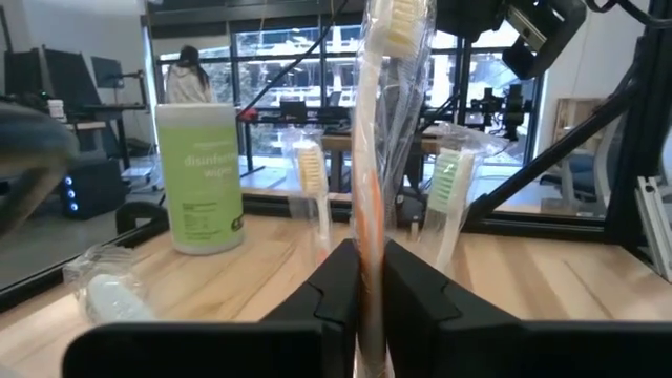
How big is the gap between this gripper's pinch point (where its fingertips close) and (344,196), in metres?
0.657

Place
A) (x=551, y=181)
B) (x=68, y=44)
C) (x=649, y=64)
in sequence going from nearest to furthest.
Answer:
(x=649, y=64) < (x=551, y=181) < (x=68, y=44)

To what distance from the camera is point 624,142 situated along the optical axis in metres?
0.491

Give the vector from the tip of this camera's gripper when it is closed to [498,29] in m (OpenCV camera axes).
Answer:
(0.109, -0.139, 0.140)

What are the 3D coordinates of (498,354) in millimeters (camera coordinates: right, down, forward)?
(19, 19, 40)

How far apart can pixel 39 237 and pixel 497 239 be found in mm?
3496

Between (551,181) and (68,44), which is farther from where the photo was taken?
(68,44)

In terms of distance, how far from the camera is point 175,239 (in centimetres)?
49.7

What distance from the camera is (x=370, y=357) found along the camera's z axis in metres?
0.091

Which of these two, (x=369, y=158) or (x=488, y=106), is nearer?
(x=369, y=158)

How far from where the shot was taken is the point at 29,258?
237.8 cm

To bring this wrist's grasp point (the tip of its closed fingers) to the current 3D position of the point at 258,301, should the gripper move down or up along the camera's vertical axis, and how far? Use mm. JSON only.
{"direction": "down", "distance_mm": 103}

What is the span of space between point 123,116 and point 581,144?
479.5 cm

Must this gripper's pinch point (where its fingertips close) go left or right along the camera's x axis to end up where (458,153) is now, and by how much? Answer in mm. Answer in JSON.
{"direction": "right", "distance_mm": 43}

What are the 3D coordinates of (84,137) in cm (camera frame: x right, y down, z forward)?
(-252.5, -54.9, 334.9)

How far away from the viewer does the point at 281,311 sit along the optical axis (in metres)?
0.062

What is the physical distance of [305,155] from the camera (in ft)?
0.694

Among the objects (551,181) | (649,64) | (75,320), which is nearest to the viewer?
(75,320)

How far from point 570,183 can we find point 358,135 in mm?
2566

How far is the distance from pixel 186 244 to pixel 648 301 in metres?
0.578

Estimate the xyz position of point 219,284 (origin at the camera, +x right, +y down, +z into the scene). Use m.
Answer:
(-0.145, 0.113, 0.417)

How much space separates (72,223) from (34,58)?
5.382 ft

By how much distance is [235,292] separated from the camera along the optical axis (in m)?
0.399

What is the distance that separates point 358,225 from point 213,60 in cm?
544.2

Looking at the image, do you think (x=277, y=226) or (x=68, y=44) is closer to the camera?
(x=277, y=226)

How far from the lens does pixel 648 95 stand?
46.3 cm

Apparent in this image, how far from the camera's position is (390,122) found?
104 mm
